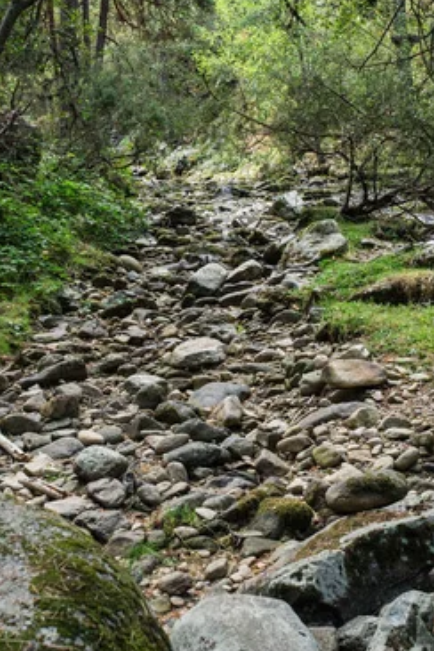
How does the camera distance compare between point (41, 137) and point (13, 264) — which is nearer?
point (13, 264)

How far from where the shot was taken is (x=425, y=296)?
6.56 m

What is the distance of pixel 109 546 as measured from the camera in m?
3.42

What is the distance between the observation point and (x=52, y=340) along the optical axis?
642 cm

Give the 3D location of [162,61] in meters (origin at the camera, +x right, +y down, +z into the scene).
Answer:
(-0.92, -4.46, 12.32)

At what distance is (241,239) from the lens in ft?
34.1

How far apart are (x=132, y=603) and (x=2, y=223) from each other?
22.7ft

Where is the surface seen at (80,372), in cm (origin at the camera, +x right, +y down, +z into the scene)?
(-103, 35, 561)

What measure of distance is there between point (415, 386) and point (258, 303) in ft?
8.56

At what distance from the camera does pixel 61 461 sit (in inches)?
169

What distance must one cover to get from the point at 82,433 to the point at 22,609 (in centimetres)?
291

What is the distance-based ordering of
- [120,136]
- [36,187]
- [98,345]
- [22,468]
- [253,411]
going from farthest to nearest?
[120,136], [36,187], [98,345], [253,411], [22,468]

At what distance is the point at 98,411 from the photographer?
5021 mm

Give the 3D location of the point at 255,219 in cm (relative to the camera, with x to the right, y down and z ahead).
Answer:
(60, -166, 1154)

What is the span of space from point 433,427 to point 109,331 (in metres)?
3.45

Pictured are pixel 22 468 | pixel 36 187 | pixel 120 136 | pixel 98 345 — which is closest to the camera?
pixel 22 468

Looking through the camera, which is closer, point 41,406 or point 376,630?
point 376,630

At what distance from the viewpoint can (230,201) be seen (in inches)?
520

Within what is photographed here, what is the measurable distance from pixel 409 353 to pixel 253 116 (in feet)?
26.5

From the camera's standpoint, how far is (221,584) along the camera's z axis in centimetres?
310

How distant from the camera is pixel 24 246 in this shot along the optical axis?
8042 mm

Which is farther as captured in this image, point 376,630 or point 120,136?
point 120,136

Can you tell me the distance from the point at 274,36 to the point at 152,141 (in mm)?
4020
